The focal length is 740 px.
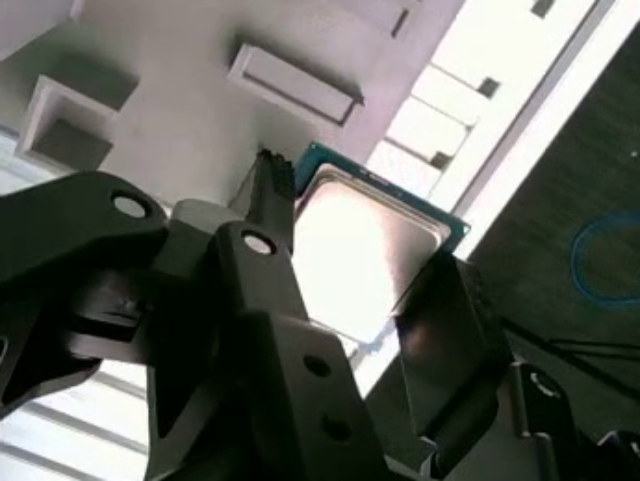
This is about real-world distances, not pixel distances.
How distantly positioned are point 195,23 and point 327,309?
199mm

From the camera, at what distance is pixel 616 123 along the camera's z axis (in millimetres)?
1243

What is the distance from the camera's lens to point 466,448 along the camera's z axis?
0.405 feet

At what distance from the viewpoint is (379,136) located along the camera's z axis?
342mm

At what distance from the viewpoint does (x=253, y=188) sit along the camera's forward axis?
140 mm

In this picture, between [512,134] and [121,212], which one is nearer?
[121,212]

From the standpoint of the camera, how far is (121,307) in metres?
0.107

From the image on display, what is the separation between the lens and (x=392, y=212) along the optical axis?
0.489ft

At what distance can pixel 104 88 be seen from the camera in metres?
0.311

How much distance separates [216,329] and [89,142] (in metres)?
0.254

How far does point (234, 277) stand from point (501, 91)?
267mm

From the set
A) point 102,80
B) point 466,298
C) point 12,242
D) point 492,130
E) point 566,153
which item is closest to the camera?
point 12,242

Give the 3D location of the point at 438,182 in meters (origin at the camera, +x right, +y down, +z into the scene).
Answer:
(0.057, -0.027, 0.361)

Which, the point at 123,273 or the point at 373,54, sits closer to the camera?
the point at 123,273

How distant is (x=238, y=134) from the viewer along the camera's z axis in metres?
0.340

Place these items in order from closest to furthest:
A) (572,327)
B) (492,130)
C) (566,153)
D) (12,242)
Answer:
(12,242)
(492,130)
(566,153)
(572,327)

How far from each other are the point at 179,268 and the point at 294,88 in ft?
0.732

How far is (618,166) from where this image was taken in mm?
1279

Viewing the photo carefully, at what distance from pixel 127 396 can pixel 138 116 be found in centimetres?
17.2

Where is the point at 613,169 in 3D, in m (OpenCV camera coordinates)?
(0.504, -0.120, 1.283)

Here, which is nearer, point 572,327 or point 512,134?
point 512,134

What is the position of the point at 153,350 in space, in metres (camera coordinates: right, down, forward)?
(-0.026, 0.017, 0.112)

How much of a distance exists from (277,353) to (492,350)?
0.056 metres
